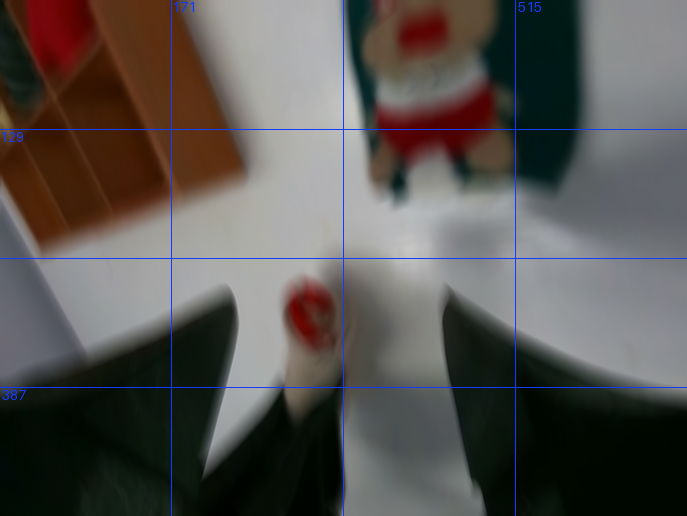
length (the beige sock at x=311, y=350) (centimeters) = 6
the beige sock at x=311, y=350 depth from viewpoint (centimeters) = 22
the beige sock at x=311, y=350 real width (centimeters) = 3
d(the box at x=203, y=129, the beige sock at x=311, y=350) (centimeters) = 14
